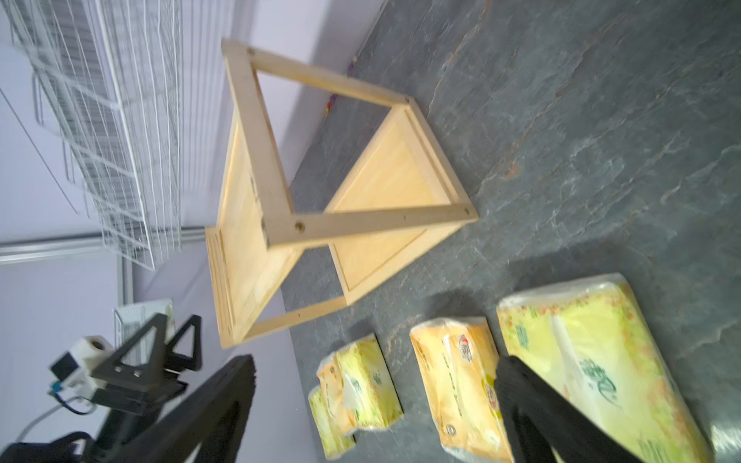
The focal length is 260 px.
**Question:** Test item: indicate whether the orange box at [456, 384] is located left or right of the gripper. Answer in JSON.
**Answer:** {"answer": "right"}

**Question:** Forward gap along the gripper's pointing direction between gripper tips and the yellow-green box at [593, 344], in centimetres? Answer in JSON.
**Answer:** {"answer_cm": 7.2}

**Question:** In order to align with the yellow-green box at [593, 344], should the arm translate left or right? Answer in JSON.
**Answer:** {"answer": "right"}

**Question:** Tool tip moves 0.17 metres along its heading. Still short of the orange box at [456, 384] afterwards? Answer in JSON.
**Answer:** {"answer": false}

